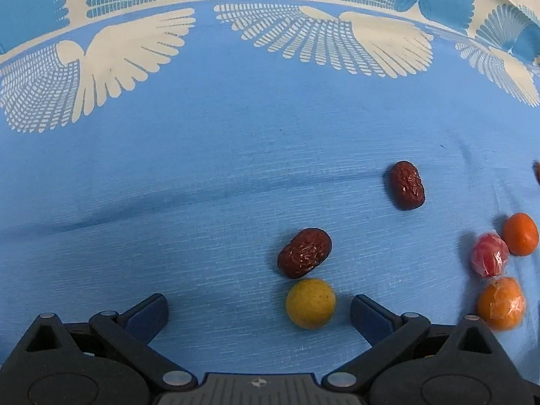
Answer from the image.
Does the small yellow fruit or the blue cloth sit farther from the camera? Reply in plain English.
The blue cloth lies farther out.
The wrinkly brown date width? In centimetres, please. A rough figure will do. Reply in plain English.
2 centimeters or so.
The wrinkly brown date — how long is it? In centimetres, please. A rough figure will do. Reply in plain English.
3 centimeters or so.
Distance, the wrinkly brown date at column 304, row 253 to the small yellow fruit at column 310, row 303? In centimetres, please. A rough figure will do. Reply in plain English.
About 3 centimeters.
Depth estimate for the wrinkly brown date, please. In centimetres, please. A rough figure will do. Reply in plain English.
15 centimeters from the camera.
